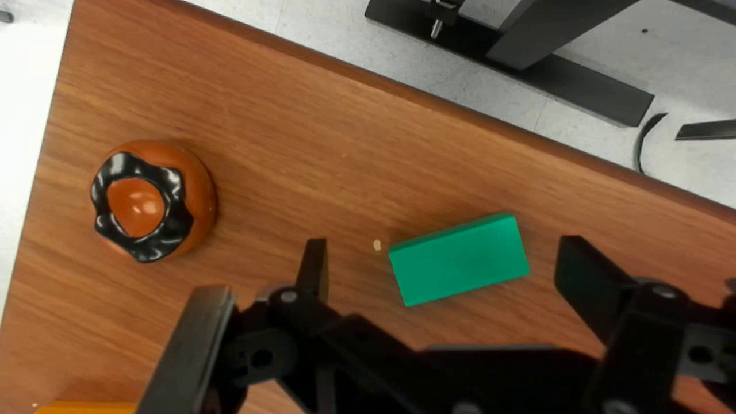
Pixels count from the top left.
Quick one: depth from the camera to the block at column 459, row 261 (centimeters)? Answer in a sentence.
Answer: The block at column 459, row 261 sits 19.4 centimeters from the camera.
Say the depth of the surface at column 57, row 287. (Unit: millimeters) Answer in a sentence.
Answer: The camera sees the surface at column 57, row 287 at a depth of 241 millimeters.
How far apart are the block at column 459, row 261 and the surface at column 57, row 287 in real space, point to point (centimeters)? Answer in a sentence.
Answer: Measured in 3D, the distance from the block at column 459, row 261 to the surface at column 57, row 287 is 22.5 centimeters.
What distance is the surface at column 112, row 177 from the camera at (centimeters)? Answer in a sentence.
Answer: The surface at column 112, row 177 has a depth from the camera of 19.9 centimeters.
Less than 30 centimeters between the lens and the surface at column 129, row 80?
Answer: yes
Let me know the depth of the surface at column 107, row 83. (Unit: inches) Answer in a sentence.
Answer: Measured from the camera, the surface at column 107, row 83 is 8.6 inches away.
